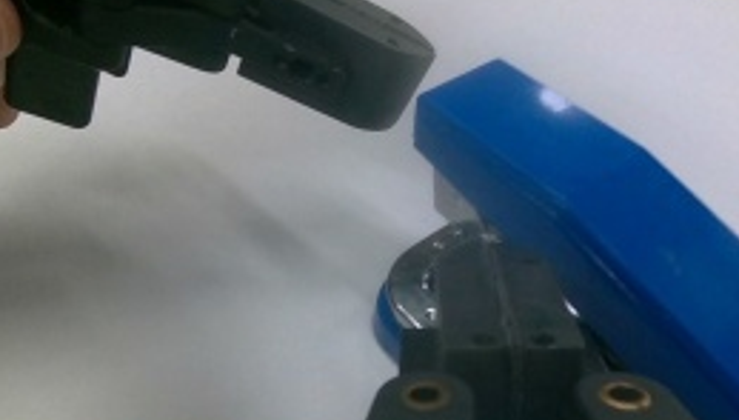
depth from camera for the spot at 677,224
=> Depth: 3.9 in.
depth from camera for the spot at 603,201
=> Depth: 4.0 in.
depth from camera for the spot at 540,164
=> Depth: 4.3 in.
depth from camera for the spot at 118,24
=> Depth: 4.7 in.
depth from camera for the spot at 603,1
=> Depth: 10.7 in.
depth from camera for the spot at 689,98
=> Depth: 8.3 in.
